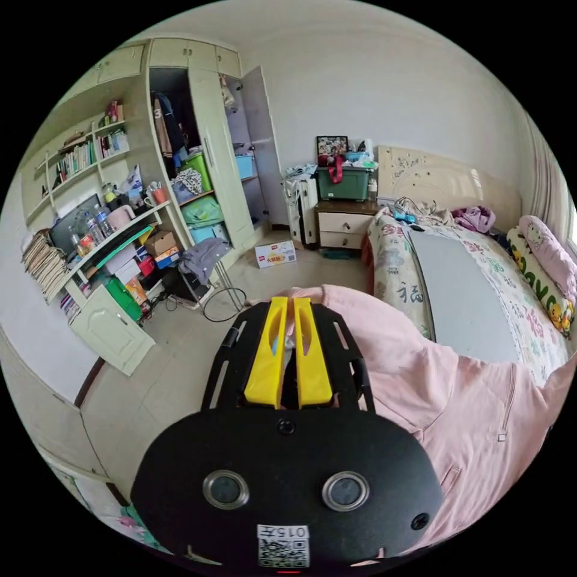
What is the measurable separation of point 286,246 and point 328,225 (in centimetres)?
49.6

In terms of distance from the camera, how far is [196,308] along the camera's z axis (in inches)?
60.27

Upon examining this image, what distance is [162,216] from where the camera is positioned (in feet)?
3.89

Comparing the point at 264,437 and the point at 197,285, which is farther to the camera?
the point at 197,285

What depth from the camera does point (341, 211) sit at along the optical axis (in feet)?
4.82

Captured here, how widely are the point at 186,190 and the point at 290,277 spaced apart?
1351mm

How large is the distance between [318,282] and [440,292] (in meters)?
1.08

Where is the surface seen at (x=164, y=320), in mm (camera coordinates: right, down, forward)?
(-1351, 278, 1470)

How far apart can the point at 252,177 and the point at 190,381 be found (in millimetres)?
2543

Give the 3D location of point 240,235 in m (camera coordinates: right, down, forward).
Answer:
(-0.666, -0.759, 2.041)

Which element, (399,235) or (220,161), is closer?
(399,235)

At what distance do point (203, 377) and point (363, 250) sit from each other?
166.9cm

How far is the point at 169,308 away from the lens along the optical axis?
1599 mm

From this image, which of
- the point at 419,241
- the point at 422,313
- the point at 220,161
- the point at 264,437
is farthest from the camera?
the point at 220,161

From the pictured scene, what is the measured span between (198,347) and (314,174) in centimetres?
201.8

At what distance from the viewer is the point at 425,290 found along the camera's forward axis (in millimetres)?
613

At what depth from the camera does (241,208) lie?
1.91 m

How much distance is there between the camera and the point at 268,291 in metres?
1.58

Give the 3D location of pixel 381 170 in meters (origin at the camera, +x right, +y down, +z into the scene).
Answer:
(1.014, -1.409, 1.452)

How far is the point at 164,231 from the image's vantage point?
132.6cm

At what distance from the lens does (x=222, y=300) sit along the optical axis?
5.122ft

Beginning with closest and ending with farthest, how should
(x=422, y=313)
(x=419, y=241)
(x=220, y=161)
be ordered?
(x=422, y=313)
(x=419, y=241)
(x=220, y=161)
